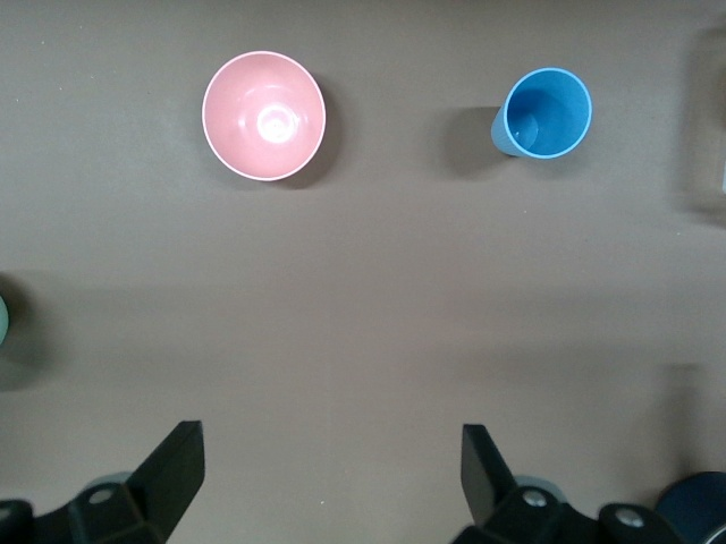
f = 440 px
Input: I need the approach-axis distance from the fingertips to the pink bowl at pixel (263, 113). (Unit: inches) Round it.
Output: 15 inches more.
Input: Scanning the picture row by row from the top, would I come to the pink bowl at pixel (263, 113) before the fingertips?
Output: Yes.
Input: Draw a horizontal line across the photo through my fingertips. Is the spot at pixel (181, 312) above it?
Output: Yes.
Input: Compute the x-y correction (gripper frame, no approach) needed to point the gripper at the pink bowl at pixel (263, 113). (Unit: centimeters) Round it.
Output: Move 11 centimeters to the left and 21 centimeters up.
